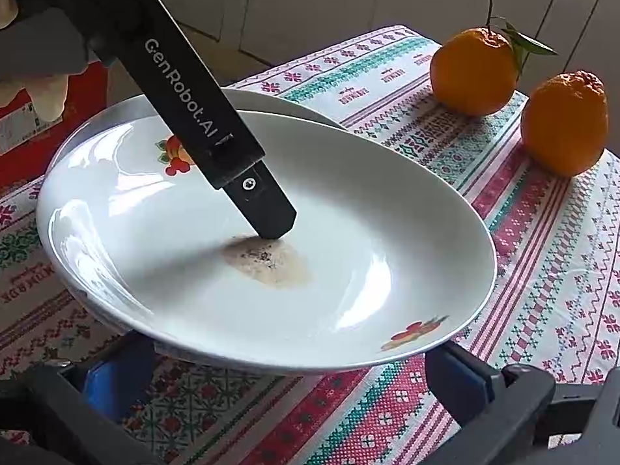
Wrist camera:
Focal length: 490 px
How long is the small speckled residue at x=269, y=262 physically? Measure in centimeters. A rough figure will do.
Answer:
3 cm
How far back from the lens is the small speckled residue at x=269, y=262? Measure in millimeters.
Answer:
170 mm
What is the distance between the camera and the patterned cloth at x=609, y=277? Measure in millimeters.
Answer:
307 mm
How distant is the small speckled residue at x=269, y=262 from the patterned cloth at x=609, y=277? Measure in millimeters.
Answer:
284 mm
